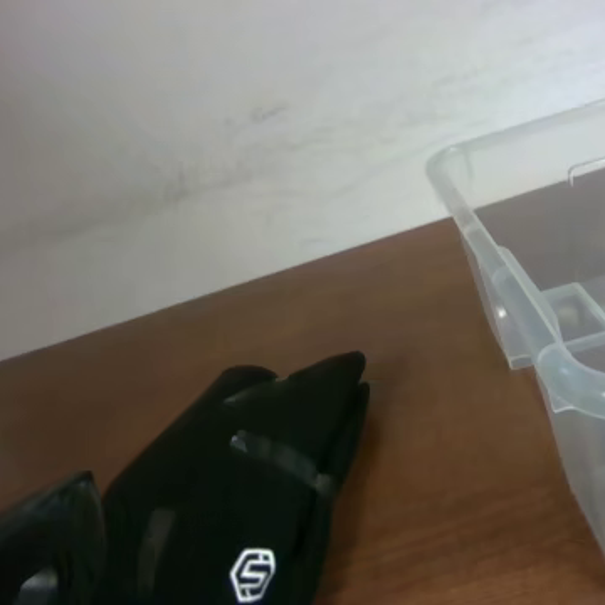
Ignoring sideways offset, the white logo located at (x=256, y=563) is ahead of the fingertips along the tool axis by 3.9 inches.
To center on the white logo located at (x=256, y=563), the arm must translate left.
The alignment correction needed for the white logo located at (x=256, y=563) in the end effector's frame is 2.0 inches to the left and 5.7 inches down.
